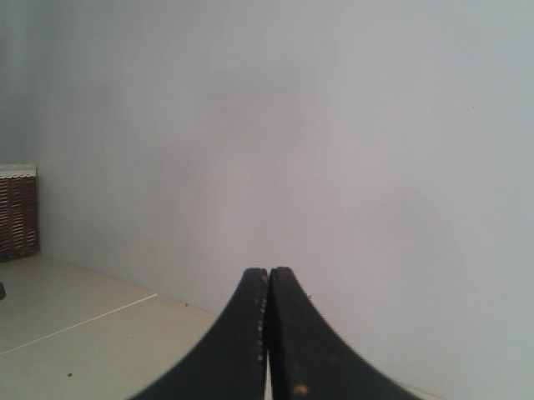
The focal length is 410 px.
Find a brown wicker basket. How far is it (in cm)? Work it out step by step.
Location: (17, 208)
Edge pixels: (20, 163), (20, 257)
Size in pixels = 257 - 163 = 94 px
Actual size ≈ 31.9 cm
Depth = focal length × actual size / size in pixels = 410 × 31.9 / 94 = 139.1 cm
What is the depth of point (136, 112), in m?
1.088
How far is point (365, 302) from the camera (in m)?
0.819
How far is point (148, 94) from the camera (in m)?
1.055
